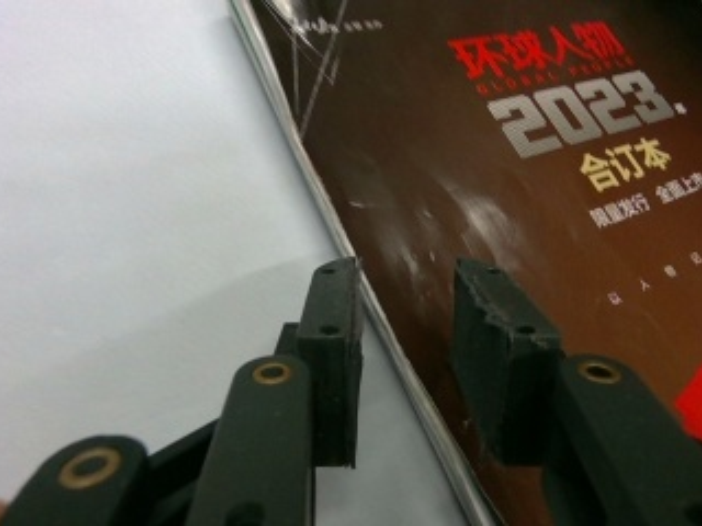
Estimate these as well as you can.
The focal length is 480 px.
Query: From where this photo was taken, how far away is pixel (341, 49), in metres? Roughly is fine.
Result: 0.15
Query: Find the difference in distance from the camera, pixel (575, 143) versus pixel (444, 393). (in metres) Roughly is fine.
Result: 0.05
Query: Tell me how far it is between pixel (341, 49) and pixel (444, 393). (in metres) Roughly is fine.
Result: 0.11
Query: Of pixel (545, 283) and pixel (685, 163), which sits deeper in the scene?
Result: pixel (685, 163)
